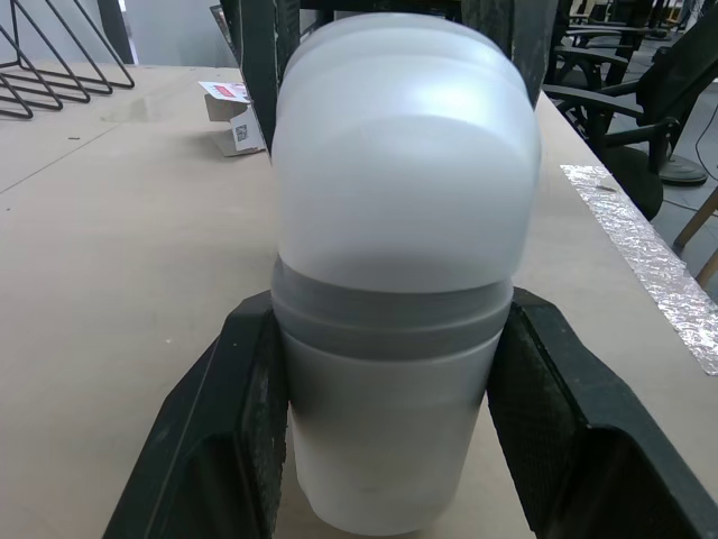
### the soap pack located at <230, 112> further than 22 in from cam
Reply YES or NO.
NO.

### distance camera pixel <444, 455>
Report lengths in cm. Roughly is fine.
Around 9 cm.

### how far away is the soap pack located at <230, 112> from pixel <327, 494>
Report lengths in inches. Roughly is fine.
Around 11 in.

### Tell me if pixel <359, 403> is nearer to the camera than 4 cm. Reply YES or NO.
NO.

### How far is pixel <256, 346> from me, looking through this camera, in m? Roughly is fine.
Around 0.07 m.

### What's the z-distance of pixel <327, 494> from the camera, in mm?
Around 93 mm.

